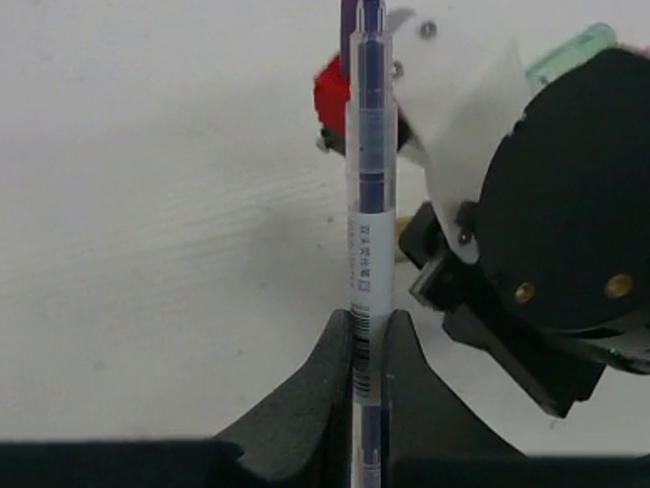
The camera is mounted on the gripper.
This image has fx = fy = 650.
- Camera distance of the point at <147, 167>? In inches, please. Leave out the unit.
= 13.5
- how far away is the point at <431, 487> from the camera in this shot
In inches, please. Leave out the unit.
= 1.4
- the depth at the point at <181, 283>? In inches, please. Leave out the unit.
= 13.3
